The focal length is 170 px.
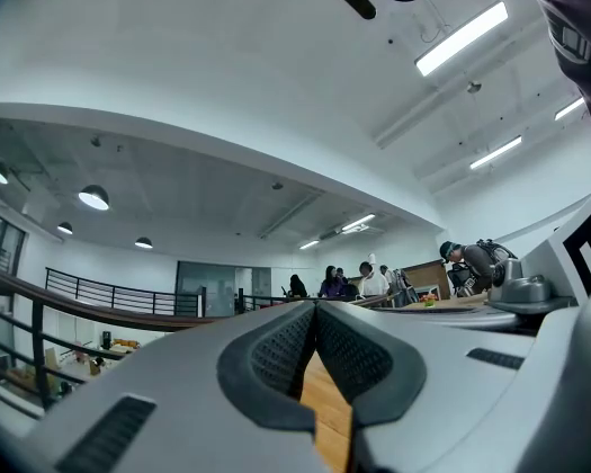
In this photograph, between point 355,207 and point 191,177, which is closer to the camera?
point 191,177

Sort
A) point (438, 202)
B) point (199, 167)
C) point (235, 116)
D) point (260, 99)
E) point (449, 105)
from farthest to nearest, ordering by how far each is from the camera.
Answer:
point (438, 202) > point (199, 167) > point (449, 105) > point (260, 99) > point (235, 116)

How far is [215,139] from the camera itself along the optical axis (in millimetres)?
1216

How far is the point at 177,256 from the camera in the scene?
587.9 centimetres

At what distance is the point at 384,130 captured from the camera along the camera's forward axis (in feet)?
9.03

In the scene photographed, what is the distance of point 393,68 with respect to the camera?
1600mm

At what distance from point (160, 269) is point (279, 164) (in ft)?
22.02

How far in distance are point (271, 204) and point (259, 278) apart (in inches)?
136.98

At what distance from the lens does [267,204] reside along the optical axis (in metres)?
5.34

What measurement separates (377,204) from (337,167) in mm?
983

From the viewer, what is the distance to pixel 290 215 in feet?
18.55

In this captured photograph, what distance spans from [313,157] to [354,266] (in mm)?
5646

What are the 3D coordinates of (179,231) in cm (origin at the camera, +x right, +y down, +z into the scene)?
(-448.2, -11.8, 602.6)

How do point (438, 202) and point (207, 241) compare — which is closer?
point (438, 202)

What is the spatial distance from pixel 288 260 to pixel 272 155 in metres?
6.62

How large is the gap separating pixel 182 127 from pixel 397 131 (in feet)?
11.28

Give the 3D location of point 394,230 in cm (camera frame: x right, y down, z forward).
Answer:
(351.2, -17.0, 542.5)

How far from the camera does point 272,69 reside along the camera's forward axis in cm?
183.0

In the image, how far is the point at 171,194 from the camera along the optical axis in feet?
14.69

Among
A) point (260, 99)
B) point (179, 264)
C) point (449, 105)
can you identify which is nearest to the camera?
point (260, 99)

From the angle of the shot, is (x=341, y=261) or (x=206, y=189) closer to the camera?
(x=206, y=189)

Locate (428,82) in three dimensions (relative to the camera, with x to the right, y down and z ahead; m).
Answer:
(2.175, -2.562, 1.642)

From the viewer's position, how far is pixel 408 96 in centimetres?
198.7
